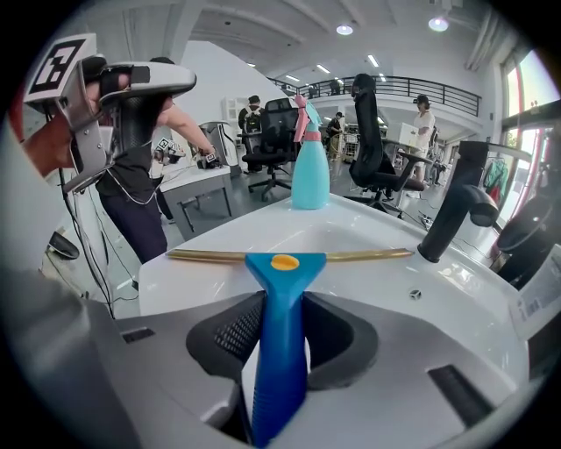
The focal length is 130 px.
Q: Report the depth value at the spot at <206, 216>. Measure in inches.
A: ~38.6 inches.
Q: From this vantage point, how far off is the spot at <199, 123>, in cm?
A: ~239.0 centimeters.
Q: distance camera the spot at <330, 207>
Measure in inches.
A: ~10.6 inches.
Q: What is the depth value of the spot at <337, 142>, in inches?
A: ~178.2 inches.
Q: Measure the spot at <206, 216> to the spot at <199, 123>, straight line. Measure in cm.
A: ~309.6 centimeters.
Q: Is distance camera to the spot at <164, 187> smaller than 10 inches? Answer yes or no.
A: No.
